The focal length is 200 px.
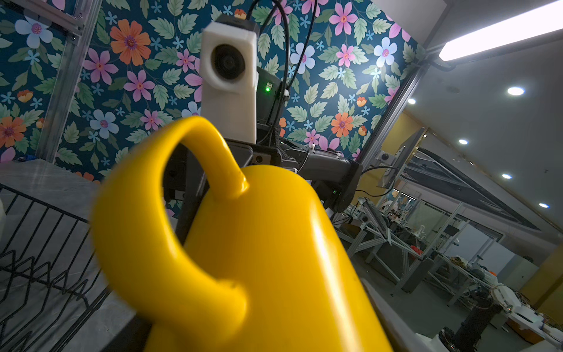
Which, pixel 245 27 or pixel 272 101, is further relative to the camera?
pixel 272 101

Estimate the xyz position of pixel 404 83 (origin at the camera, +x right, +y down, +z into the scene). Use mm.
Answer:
(506, -333, 737)

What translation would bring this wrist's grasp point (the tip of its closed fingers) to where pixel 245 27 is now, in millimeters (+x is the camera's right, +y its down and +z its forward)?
(-16, -145, 37)

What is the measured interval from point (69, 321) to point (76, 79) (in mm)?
650

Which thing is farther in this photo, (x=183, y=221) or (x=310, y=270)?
(x=183, y=221)

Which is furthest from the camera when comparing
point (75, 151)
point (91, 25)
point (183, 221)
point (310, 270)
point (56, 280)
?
point (75, 151)

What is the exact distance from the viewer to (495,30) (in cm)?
49.1

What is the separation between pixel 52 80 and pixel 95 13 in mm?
225

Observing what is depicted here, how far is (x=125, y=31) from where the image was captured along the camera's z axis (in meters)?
0.605

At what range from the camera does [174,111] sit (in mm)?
684

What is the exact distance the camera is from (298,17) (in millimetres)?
647

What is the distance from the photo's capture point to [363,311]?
65 mm

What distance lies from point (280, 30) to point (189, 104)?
0.383m

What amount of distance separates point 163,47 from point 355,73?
65.6 centimetres

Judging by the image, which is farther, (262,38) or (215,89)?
(262,38)

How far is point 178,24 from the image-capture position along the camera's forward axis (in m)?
0.615

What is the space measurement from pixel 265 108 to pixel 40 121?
2.620 feet

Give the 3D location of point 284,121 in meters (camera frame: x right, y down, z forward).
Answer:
(0.053, -0.199, 0.733)

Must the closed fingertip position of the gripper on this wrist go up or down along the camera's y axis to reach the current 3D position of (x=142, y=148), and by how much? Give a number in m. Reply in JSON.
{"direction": "up", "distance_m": 0.058}

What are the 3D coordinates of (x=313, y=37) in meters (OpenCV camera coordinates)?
(0.149, -0.449, 0.668)

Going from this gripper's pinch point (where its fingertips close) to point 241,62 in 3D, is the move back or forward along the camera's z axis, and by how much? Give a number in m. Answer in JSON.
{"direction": "forward", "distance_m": 0.037}

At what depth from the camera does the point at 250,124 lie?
0.556 ft

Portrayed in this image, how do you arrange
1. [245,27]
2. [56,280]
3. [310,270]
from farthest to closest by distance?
1. [56,280]
2. [245,27]
3. [310,270]

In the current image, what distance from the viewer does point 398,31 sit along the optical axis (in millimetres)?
690

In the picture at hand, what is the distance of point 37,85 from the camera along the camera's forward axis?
0.552 m

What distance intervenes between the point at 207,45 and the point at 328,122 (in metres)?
0.694

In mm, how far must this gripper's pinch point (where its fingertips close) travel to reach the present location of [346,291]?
41
